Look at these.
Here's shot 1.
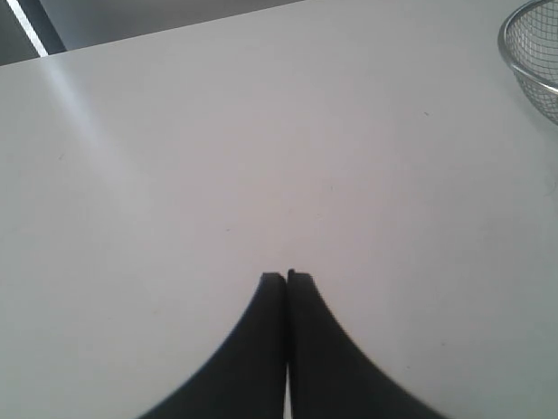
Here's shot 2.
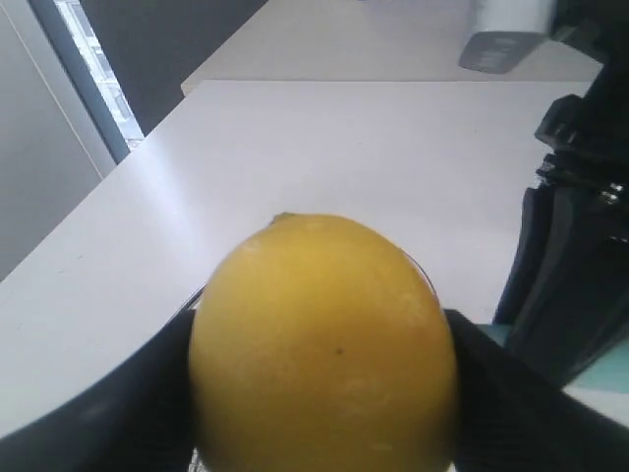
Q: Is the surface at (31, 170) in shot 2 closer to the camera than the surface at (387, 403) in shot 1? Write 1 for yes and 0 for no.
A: 0
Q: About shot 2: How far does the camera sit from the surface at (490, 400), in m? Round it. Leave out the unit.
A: 0.08
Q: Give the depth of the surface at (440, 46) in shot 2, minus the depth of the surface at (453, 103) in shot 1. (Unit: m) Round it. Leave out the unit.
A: 0.40
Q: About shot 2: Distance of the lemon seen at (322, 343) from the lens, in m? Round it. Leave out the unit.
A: 0.09
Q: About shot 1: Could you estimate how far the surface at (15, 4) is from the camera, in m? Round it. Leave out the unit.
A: 0.98
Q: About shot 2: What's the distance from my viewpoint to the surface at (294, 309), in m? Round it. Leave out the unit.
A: 0.09
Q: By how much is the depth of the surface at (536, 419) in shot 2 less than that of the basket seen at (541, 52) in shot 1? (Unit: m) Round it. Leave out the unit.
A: 0.33
